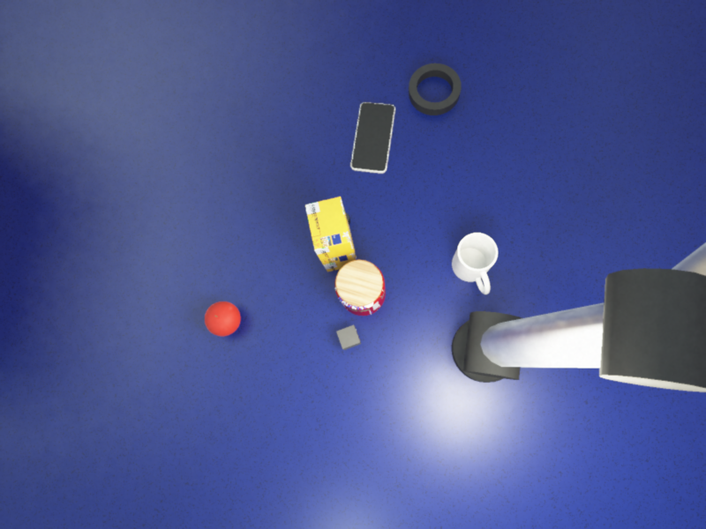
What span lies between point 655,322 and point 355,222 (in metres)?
0.66

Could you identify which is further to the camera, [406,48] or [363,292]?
[406,48]

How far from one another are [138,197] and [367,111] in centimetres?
52.1

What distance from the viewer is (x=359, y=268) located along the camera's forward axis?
2.954ft

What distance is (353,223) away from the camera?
1.04 meters

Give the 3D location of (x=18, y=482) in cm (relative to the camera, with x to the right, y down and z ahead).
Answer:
(-63.7, 41.7, 97.6)

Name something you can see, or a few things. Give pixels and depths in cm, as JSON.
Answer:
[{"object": "cube", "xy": [349, 338], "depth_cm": 95.4}, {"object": "mug", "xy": [476, 257], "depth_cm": 100.1}, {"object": "phone", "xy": [372, 137], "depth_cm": 107.2}]

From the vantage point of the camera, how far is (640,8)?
1.10 meters

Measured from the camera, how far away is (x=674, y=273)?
45.4 cm

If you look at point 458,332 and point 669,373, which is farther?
point 458,332

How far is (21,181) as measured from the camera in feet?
3.69

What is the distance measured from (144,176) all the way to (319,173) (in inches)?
15.04

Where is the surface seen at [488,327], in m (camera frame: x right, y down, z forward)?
(0.219, 0.102, 0.828)

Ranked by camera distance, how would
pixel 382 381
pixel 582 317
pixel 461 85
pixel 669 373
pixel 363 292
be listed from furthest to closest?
pixel 461 85 > pixel 382 381 > pixel 363 292 > pixel 582 317 > pixel 669 373

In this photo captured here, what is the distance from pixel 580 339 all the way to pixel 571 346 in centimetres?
2.1

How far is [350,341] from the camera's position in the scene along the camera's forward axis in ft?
3.12

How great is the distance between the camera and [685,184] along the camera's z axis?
1.00m

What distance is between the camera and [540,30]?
1107mm
